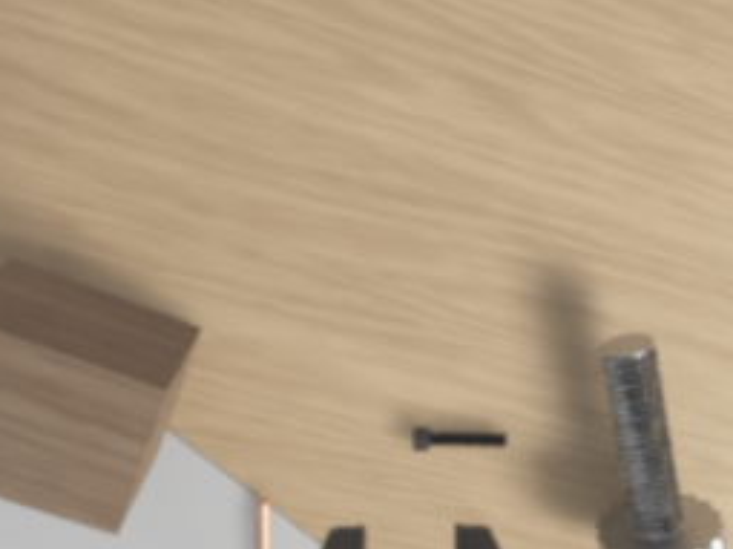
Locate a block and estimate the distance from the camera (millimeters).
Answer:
[47, 395], 203 millimeters

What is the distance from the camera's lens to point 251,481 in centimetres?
26.6

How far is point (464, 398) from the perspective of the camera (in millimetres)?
258

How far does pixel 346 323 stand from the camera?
0.826 feet

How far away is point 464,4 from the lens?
22.9cm

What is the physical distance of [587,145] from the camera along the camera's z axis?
0.781 ft

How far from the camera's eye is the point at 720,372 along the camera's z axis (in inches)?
10.08

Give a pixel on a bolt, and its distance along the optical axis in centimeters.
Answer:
[455, 438], 25.6 centimeters
